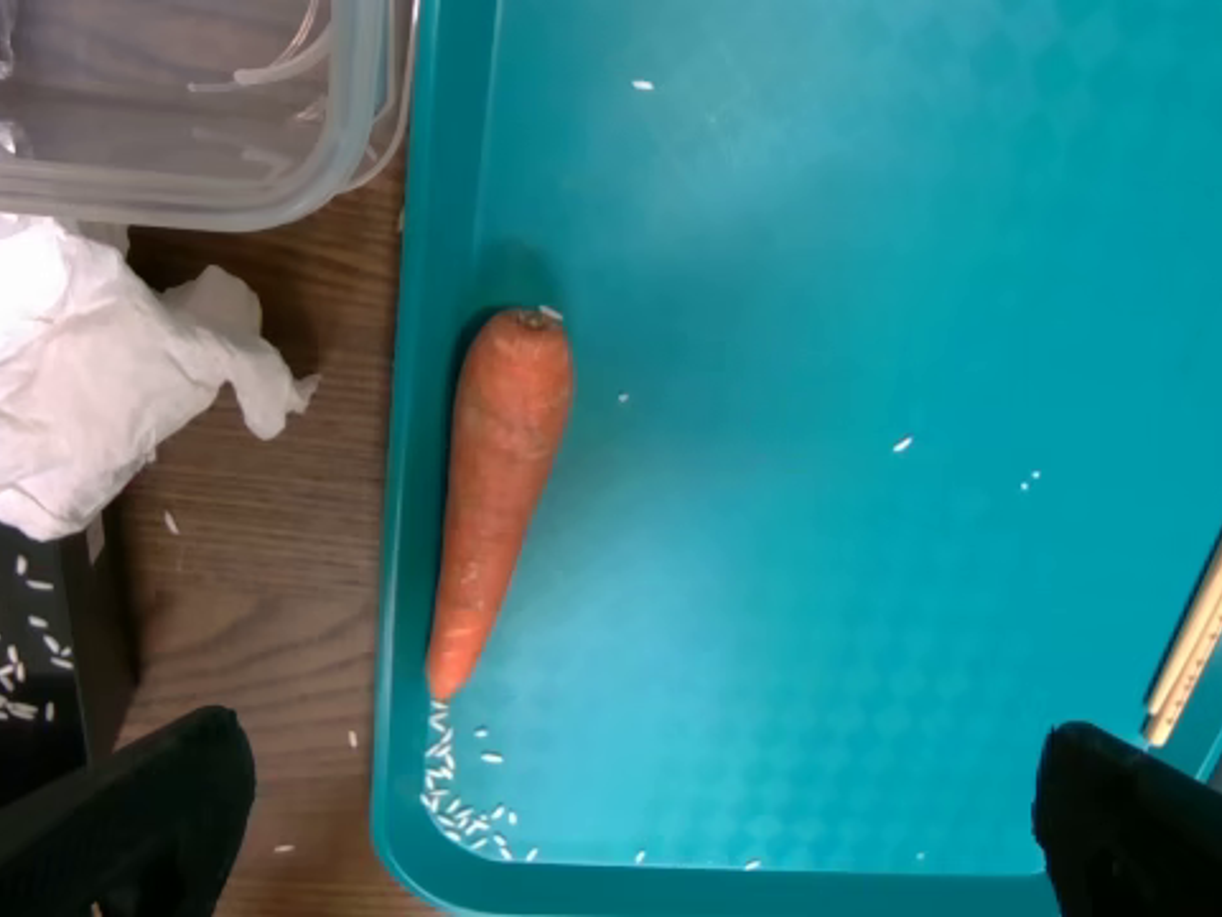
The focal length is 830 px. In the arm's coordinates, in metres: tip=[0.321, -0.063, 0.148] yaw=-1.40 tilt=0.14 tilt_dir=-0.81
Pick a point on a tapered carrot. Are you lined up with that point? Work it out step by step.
Tapered carrot: pixel (518, 383)
Spot straight below the gripper: (580, 381)
Offset right in the image ≈ -0.017 m
Offset up in the image ≈ 0.008 m
Image right, in the arm's axes = (cos(yaw), sin(yaw)) = (cos(-1.40), sin(-1.40)) = (0.170, -0.985)
Image up, in the arm's axes = (-sin(yaw), cos(yaw)) = (0.985, 0.170)
Move = offset right × image right + offset up × image up = -0.017 × (0.170, -0.985) + 0.008 × (0.985, 0.170) = (0.005, 0.018) m
Target = tip + move = (0.321, -0.063) + (0.005, 0.018) = (0.326, -0.045) m
Length of the move = √(0.005² + 0.018²) = 0.019 m
Lined up (within 0.02 m)? 0.019 < 0.02, so yes
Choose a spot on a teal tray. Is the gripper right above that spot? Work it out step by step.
Teal tray: pixel (935, 240)
Spot straight below the gripper: (580, 381)
Offset right in the image ≈ 0.099 m
Offset up in the image ≈ 0.039 m
Image right, in the arm's axes = (cos(yaw), sin(yaw)) = (cos(-1.40), sin(-1.40)) = (0.170, -0.985)
Image up, in the arm's axes = (-sin(yaw), cos(yaw)) = (0.985, 0.170)
Move = offset right × image right + offset up × image up = 0.099 × (0.170, -0.985) + 0.039 × (0.985, 0.170) = (0.055, -0.091) m
Target = tip + move = (0.321, -0.063) + (0.055, -0.091) = (0.376, -0.154) m
Length of the move = √(0.055² + (-0.091)²) = 0.106 m
Lined up (within 0.02 m)? 0.106 ≥ 0.02, so no
